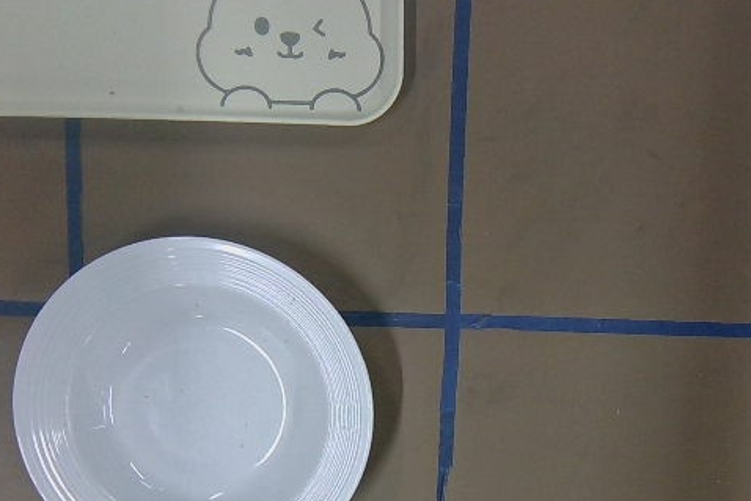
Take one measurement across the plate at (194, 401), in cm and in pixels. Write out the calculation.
Actual size ~ 22.3 cm
Edge pixels: (13, 409), (371, 409)
Size in the image = 371 - 13 = 358 px
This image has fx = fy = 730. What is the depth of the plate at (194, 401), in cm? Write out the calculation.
Depth = focal length * actual size / size in the image = 730 * 22.3 / 358 = 45.5 cm
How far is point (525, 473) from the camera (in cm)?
51.3
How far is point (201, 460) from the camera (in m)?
0.492
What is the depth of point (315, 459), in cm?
48.3
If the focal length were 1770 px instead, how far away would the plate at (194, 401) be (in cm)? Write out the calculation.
Depth = focal length * actual size / size in the image = 1770 * 22.3 / 358 = 110.3 cm
